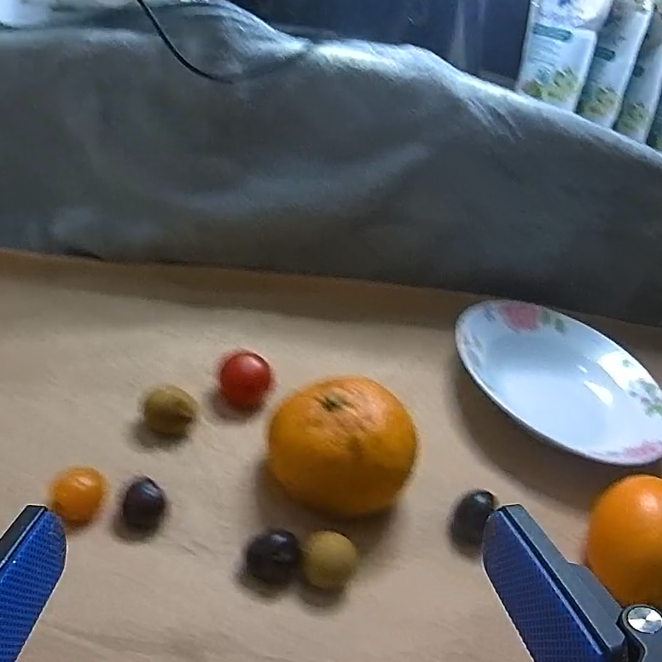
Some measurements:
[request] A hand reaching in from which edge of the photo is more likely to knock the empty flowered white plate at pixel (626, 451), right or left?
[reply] Right.
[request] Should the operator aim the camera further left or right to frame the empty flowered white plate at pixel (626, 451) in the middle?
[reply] Right.
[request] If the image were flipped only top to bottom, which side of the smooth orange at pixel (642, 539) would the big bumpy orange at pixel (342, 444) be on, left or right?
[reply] Left.
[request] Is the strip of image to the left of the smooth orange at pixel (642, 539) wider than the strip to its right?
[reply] Yes.
